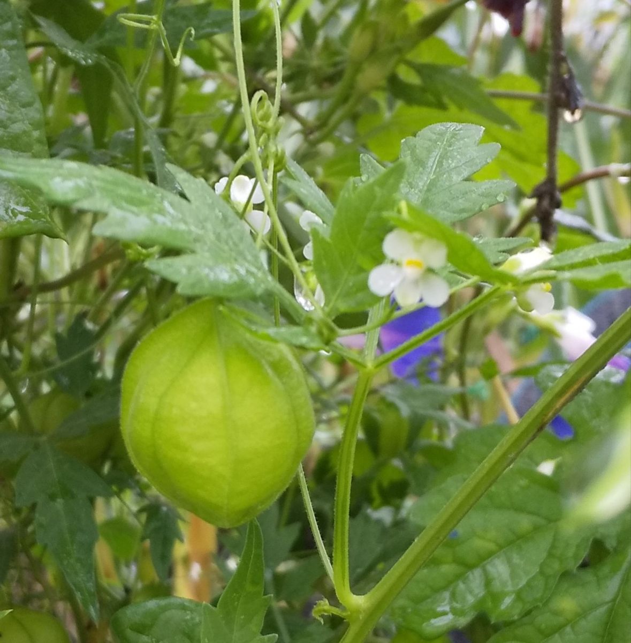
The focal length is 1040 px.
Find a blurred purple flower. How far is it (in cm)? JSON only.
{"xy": [418, 353], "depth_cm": 34.4}
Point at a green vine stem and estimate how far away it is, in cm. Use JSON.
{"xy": [348, 471], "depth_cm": 14.9}
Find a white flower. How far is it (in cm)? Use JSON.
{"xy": [410, 270], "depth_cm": 13.0}
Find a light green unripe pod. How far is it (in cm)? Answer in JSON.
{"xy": [215, 415], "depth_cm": 13.5}
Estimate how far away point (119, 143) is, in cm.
21.9
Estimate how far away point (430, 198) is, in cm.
15.6
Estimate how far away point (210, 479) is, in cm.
13.9
